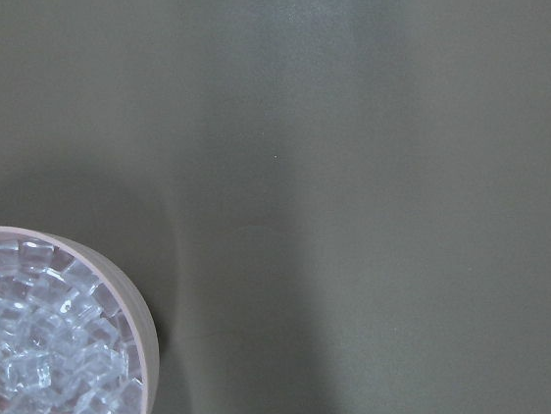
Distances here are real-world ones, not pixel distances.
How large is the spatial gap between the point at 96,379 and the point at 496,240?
1.043 feet

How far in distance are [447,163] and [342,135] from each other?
8.5 centimetres

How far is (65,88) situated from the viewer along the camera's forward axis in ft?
1.28

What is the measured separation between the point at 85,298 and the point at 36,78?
202mm

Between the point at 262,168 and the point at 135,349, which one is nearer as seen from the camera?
the point at 135,349

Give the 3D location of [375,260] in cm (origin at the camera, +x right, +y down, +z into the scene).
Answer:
(8.0, 4.3, 36.2)

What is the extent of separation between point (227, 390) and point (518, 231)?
26.6 cm

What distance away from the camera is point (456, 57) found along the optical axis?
351 mm

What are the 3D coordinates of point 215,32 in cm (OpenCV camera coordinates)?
(-5.0, -14.4, 37.4)

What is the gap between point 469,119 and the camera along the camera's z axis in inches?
13.82

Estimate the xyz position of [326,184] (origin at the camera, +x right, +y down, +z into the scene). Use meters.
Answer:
(0.042, -0.018, 0.366)

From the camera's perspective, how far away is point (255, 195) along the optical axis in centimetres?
37.3

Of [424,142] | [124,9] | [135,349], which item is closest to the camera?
[135,349]

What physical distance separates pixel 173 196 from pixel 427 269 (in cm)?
21.6

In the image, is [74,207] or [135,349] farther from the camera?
[74,207]

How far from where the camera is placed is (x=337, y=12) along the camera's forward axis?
362 millimetres

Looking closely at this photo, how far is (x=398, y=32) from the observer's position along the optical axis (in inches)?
14.03

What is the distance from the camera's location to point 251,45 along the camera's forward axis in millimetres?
371

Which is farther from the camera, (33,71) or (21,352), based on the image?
(33,71)

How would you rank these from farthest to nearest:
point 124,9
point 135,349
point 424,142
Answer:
point 124,9, point 424,142, point 135,349

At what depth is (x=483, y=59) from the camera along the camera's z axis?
0.35 m

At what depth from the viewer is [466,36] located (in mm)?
350

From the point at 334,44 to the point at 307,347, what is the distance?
24.6 cm
